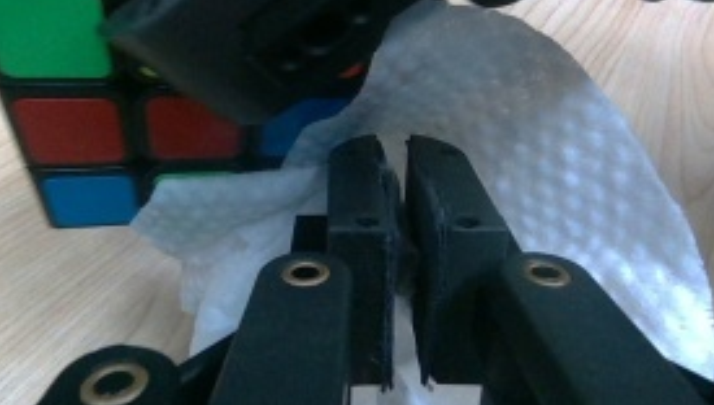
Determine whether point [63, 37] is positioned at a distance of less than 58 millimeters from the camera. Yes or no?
No
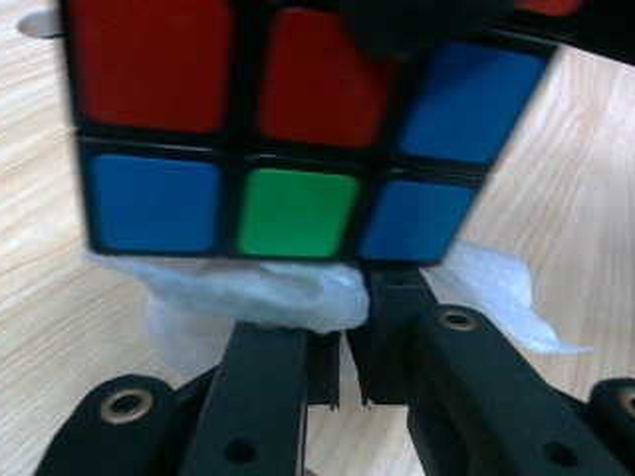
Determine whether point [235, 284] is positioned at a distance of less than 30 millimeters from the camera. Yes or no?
No
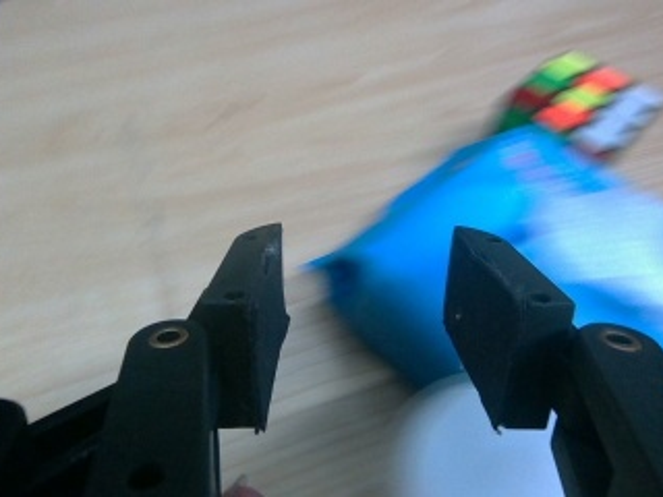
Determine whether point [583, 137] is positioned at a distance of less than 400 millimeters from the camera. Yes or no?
Yes
